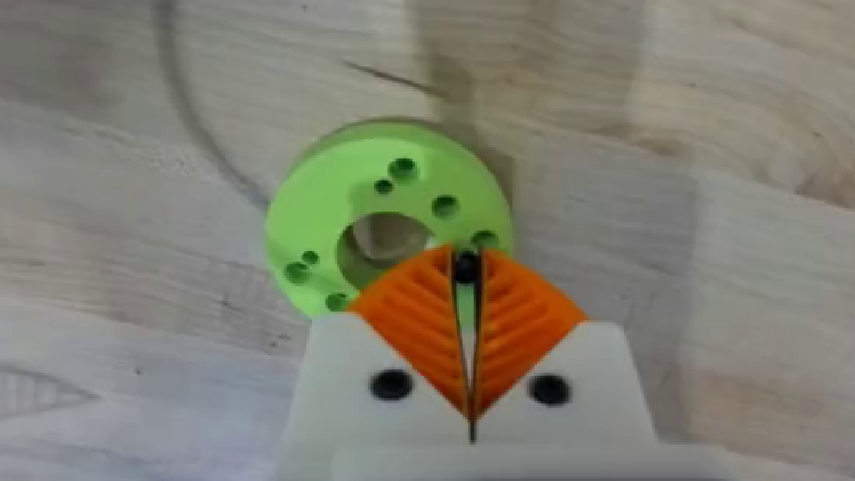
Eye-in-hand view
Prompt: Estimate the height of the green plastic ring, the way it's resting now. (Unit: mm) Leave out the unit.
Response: 36

